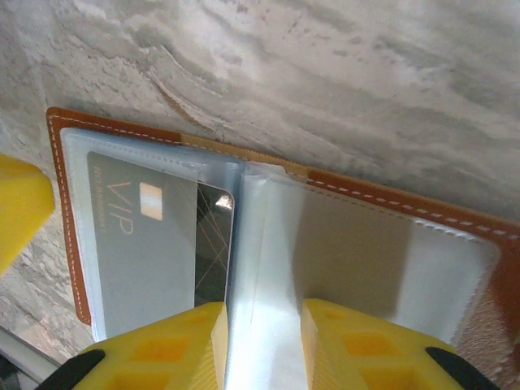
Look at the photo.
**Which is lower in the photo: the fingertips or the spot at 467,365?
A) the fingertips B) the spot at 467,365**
B

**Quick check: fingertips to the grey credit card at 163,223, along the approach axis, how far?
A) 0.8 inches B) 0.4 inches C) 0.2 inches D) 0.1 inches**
A

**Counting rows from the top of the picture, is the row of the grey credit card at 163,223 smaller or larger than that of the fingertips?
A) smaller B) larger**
A

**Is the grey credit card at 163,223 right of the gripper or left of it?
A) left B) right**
A

